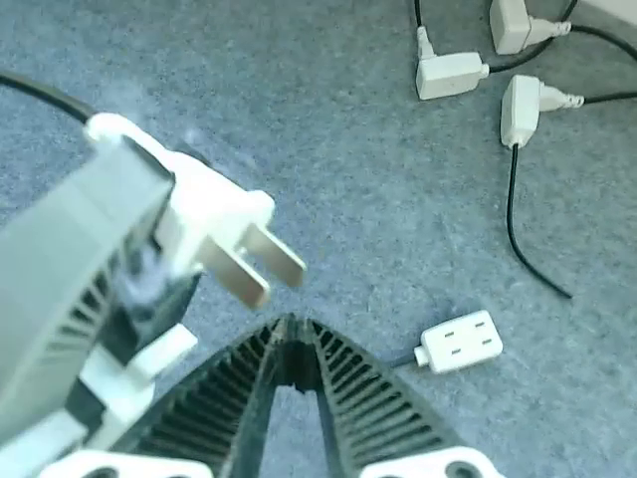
From the look of it, the white outlet socket near (459, 342) is 30.6 cm from the camera.
The segment joining the surface at (553, 290) and the surface at (478, 144) has a length of 12.9 cm.
Of the surface at (359, 307) and the surface at (287, 55), the one with the larger depth is the surface at (287, 55).
From where the picture was taken, the surface at (478, 144) is about 37.0 cm away.
The camera is separated from the surface at (553, 290) by 33.3 cm.
The direct distance between the surface at (578, 278) and the white outlet socket near (459, 342) works out to 10.8 cm.
